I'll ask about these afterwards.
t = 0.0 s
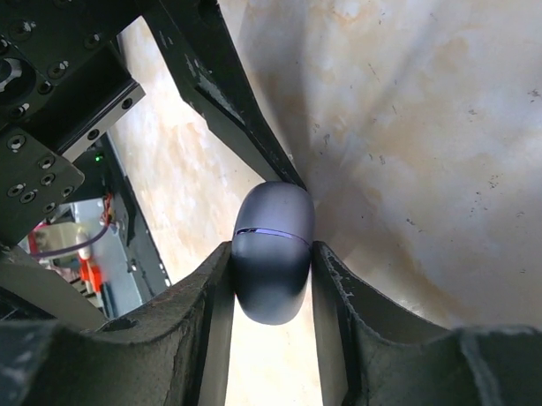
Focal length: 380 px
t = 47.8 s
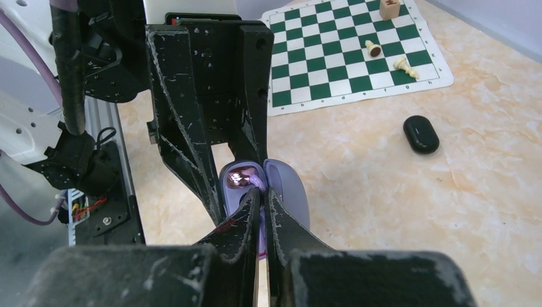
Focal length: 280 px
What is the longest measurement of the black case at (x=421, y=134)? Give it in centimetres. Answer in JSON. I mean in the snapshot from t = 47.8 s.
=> {"answer_cm": 6.4}
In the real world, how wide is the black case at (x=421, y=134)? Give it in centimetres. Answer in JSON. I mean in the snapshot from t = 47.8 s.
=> {"answer_cm": 3.9}
